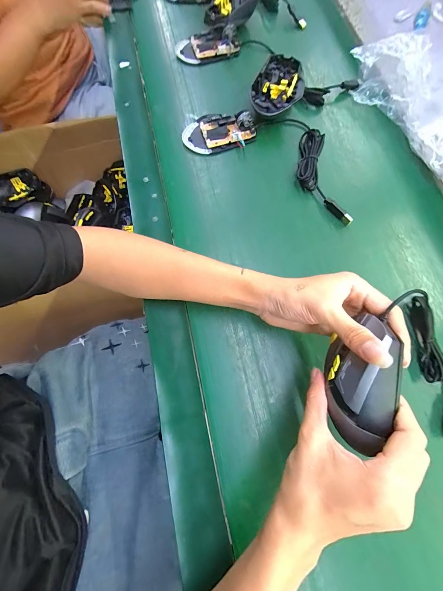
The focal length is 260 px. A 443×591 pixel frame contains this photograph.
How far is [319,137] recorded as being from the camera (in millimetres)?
391

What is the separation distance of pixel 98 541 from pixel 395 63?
2.640ft

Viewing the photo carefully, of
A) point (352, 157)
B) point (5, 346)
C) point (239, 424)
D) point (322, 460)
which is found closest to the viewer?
point (322, 460)

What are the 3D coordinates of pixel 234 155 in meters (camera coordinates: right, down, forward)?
(0.019, -0.214, 0.399)

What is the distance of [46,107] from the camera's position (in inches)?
23.74

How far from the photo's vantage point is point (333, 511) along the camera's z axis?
0.614 feet

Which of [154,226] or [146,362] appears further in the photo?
[146,362]

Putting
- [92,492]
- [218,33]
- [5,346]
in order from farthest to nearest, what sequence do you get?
[5,346], [218,33], [92,492]

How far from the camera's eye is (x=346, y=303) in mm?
251

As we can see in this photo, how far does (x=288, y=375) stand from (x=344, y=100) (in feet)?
1.514

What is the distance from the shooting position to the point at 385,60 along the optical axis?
1.398 ft

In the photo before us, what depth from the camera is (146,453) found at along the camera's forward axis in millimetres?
375

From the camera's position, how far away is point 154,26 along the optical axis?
50.7cm

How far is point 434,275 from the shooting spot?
1.126 ft

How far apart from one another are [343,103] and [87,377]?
58.9cm

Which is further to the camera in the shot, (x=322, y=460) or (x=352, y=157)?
(x=352, y=157)

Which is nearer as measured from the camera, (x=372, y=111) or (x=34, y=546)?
(x=34, y=546)

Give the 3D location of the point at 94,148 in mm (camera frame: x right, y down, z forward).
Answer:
(-320, -370, 658)

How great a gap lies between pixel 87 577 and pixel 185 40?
0.786 metres

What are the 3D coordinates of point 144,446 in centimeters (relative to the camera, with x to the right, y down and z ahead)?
(-11.1, 21.6, 37.6)

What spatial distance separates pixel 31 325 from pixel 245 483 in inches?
19.22

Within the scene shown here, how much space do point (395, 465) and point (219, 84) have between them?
554 millimetres

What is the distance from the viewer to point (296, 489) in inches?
8.03
